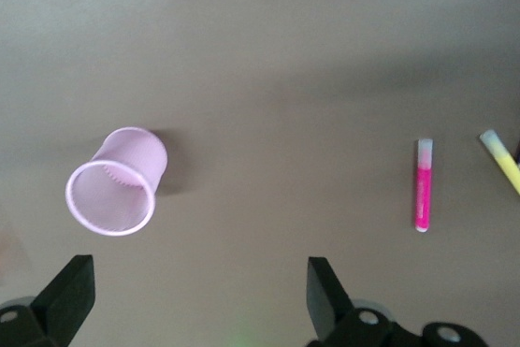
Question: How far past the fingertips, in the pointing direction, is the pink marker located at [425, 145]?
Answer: 277 millimeters

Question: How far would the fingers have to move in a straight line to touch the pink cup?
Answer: 305 millimeters

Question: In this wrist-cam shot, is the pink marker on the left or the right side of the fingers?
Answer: right

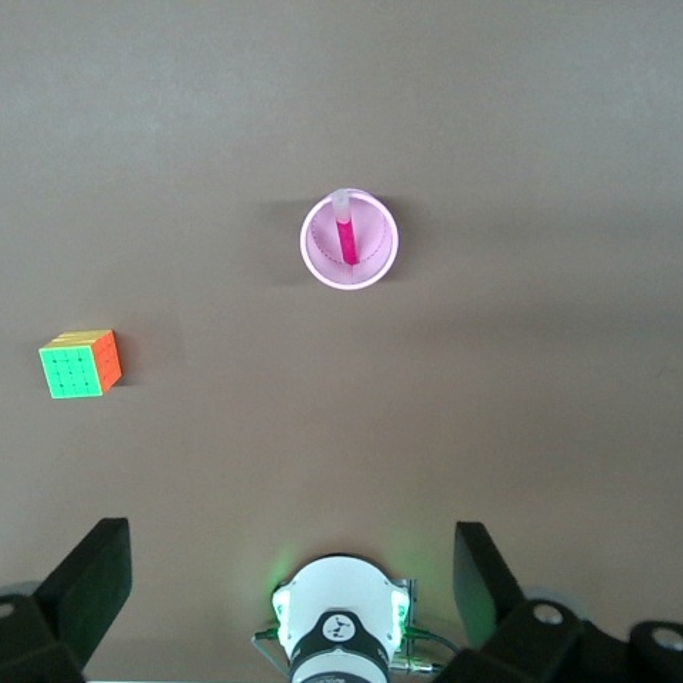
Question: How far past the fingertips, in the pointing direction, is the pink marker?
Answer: 341 millimeters

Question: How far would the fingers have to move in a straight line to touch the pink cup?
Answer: 434 millimeters

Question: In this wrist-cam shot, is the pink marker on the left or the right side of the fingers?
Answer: right

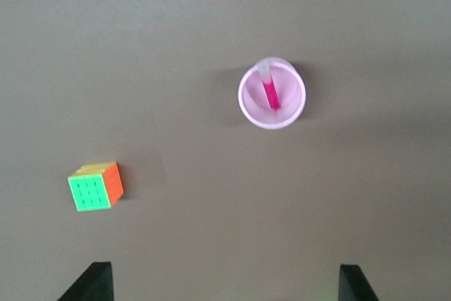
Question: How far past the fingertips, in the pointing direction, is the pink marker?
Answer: 347 millimeters

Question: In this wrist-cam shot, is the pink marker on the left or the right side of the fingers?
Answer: right

